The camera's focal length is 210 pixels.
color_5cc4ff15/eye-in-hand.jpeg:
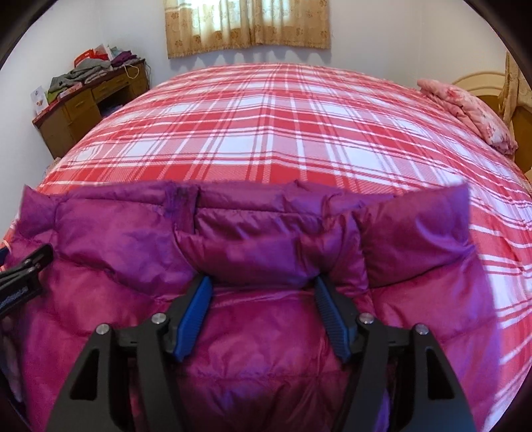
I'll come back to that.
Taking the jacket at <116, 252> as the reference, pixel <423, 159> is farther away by 11 centimetres.
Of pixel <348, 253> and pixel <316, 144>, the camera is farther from pixel <316, 144>.
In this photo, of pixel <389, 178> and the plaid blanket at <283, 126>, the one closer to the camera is pixel <389, 178>.
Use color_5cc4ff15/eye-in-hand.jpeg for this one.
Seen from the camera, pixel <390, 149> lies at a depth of 22 centimetres.
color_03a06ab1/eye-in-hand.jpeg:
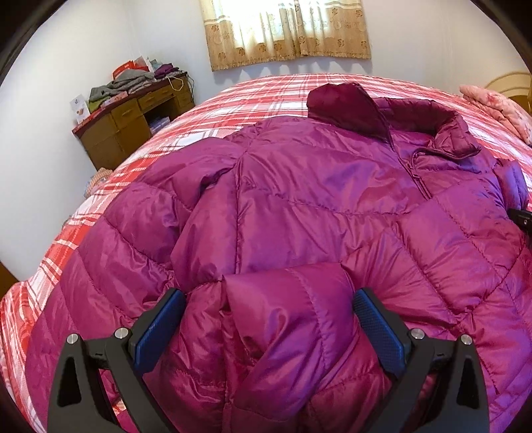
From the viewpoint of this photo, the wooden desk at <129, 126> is 112 centimetres away.
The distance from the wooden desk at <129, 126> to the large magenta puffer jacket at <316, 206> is 162 centimetres.
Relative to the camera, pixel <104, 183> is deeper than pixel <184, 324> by 21 centimetres.
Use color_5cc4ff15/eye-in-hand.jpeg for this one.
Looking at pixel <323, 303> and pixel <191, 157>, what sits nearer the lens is pixel <323, 303>.
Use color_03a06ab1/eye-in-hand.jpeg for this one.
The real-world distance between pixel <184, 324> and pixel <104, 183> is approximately 37 centimetres.
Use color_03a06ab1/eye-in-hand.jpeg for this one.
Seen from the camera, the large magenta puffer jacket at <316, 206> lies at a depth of 13 centimetres.
